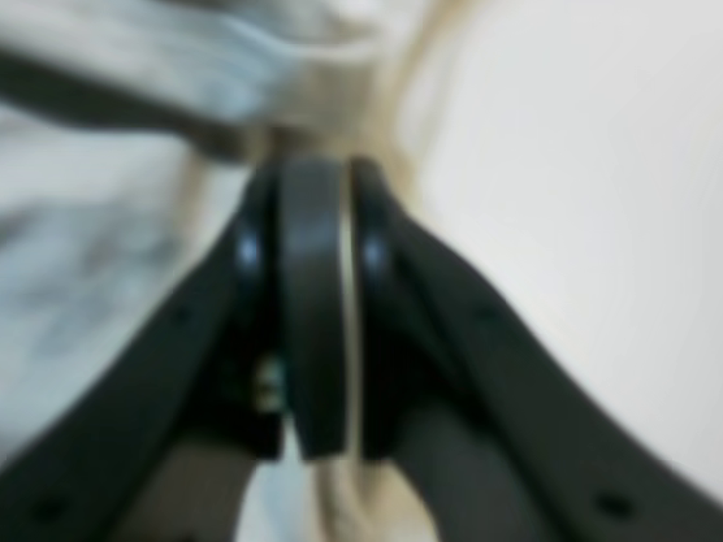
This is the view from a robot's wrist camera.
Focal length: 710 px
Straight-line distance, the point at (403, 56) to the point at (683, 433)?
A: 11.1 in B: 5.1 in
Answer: B
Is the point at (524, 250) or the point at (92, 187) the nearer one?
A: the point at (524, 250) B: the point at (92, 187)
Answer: B
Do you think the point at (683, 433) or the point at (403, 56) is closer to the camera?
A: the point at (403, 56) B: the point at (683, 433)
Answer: A
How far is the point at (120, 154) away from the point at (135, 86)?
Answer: 0.5 in
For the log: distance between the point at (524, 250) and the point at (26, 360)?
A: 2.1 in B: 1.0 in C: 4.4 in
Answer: C
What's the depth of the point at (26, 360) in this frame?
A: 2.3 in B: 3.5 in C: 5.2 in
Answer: C
